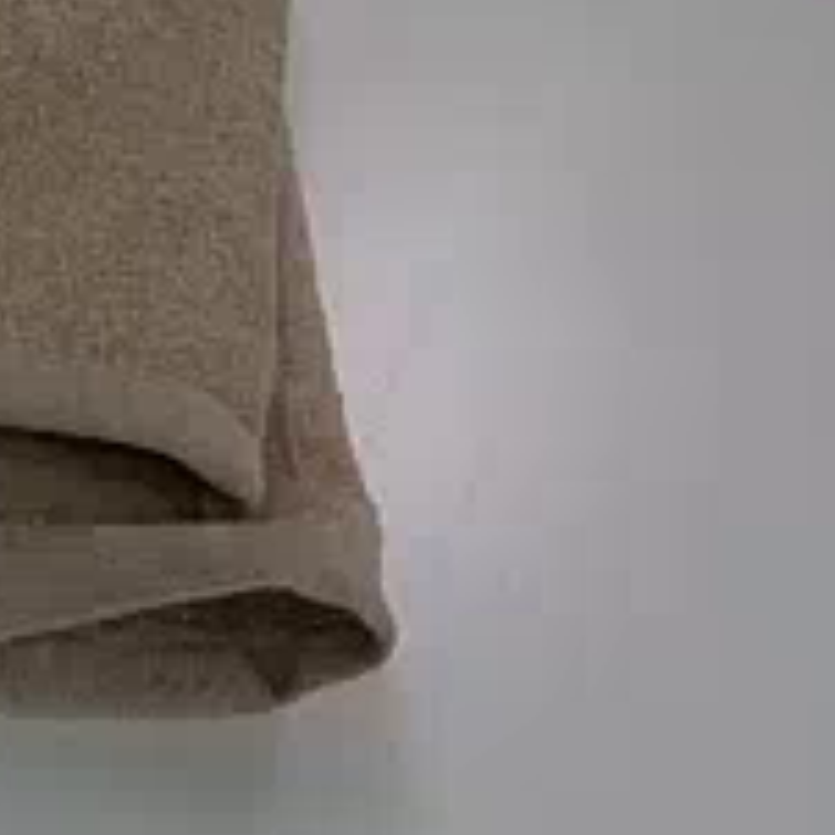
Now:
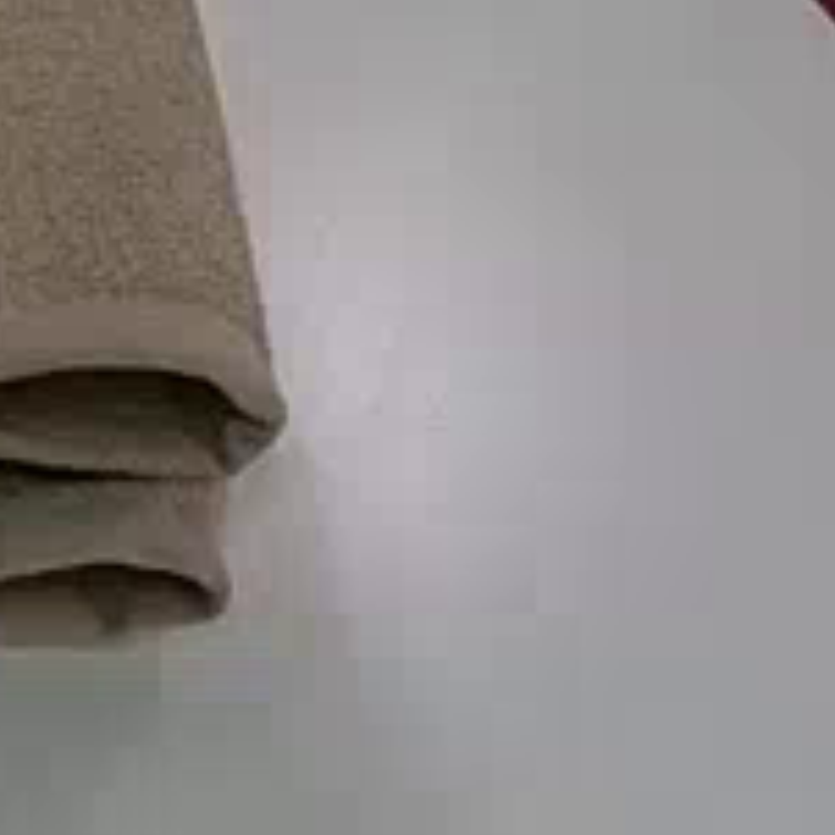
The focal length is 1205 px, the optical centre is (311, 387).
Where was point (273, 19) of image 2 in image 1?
[375, 81]
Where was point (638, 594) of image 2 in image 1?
[693, 821]
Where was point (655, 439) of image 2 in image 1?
[729, 628]
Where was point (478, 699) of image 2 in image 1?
out of view
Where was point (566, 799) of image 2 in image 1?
out of view
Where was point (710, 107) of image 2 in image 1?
[824, 227]
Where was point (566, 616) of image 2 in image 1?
out of view
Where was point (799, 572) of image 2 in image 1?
out of view
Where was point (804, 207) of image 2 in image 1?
out of view
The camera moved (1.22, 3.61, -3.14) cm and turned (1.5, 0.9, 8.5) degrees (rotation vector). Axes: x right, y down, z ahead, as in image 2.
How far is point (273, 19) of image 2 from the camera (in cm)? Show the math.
Same point in image 1: (375, 81)
Lens distortion: small
Corrected for the turn = (375, 81) rotated by (-1.5, -0.9, -8.5) degrees = (312, 110)
Disparity in y = 110 - 19 = 91 px
Pixels from centre = 110 - 387 = -277 px
Depth = (focal length × move down - pixels from centre × move ahead) / disparity = (1205 × 3.61 - (-277) × (-3.14)) / 91 = (4350.05 - 869.78) / 91 = 3480.27 / 91 = 38.2 cm
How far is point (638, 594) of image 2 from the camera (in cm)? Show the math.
Same point in image 1: (693, 821)
Lens distortion: small
Corrected for the turn = (693, 821) rotated by (-1.5, -0.9, -8.5) degrees = (738, 794)
Disparity in y = 794 - 594 = 200 px
Pixels from centre = 794 - 387 = 407 px
Depth = (focal length × move down - pixels from centre × move ahead) / disparity = (1205 × 3.61 - 407 × (-3.14)) / 200 = (4350.05 - (-1277.98)) / 200 = 5628.03 / 200 = 28.1 cm
